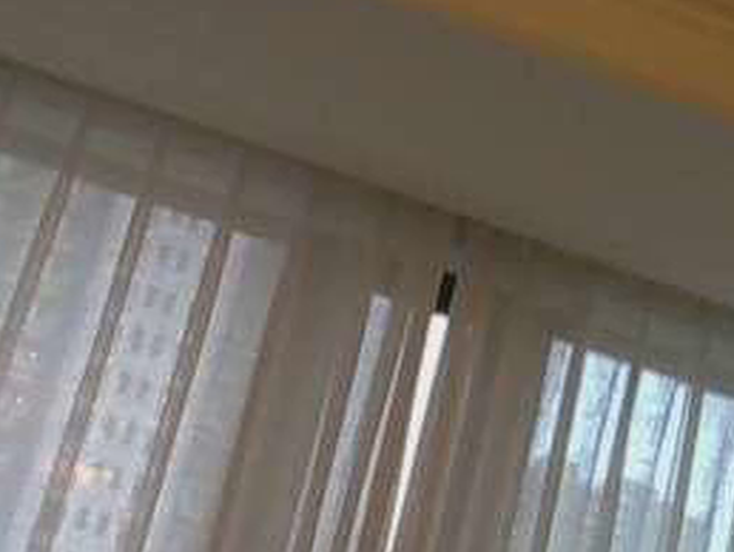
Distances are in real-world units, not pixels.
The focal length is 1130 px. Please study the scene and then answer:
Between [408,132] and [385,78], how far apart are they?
193mm

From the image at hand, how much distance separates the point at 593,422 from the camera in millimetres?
2847

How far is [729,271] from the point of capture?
8.506 ft

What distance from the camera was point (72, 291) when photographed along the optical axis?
98.68 inches

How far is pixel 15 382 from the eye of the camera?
240.0cm

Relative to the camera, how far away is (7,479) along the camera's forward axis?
7.629 ft

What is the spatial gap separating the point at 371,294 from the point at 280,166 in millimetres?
379

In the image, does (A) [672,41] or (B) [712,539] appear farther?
(B) [712,539]

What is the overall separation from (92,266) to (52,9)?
1.960 ft

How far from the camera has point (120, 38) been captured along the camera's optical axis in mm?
2238

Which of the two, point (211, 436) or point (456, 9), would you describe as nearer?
point (456, 9)

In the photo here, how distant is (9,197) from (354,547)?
112.8cm

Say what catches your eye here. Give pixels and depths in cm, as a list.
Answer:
- curtains [206, 453]: 248.9 cm

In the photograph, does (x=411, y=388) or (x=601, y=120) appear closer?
(x=601, y=120)

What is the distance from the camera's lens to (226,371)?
2566 mm

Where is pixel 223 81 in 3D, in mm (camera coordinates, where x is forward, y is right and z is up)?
(2320, -295, 390)

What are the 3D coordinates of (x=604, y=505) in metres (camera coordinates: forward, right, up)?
(2.784, 0.568, -0.558)

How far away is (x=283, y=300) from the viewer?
266.7cm
